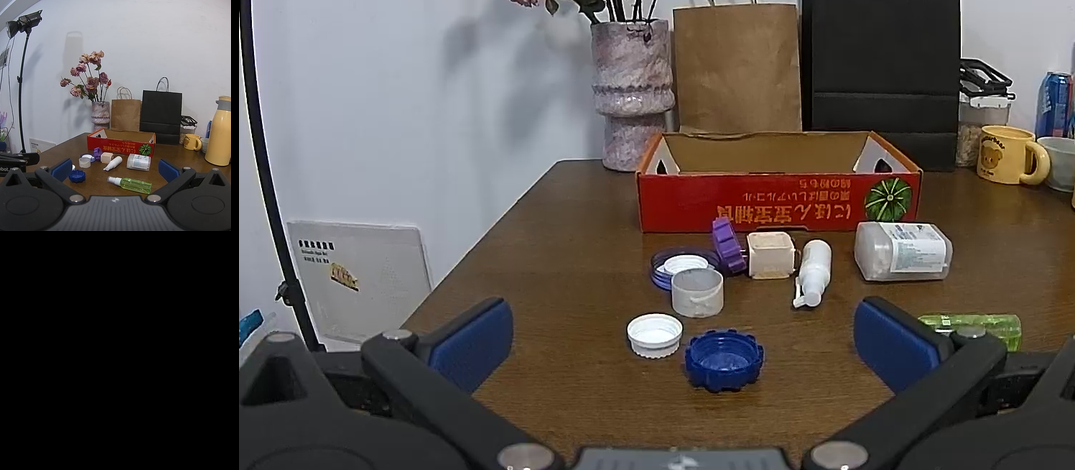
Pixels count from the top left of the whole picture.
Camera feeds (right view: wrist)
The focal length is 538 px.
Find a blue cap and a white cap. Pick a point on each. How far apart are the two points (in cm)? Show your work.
Blue cap: pixel (724, 360), depth ≈ 35.7 cm
White cap: pixel (654, 335), depth ≈ 38.8 cm
Difference across the image ≈ 5.1 cm
Depth difference = 38.8 − 35.7 = 3.1 cm
Straight-line distance = √(difference across the image² + depth difference²) = √(5.1² + 3.1²) = 6.0 cm
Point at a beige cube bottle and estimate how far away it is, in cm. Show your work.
Position in the image: (769, 256)
Edges: (771, 232), (772, 279)
Size in pixels = √((772 − 771)² + (279 − 232)²) = 47 px
Actual size ≈ 4.5 cm
Distance = focal length × actual size ÷ size in pixels = 538 × 4.5 ÷ 47 = 51.5 cm
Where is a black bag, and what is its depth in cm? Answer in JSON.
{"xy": [881, 64], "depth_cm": 80.3}
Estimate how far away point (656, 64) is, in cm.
83.0
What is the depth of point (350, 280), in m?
1.100
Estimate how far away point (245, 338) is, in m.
1.044
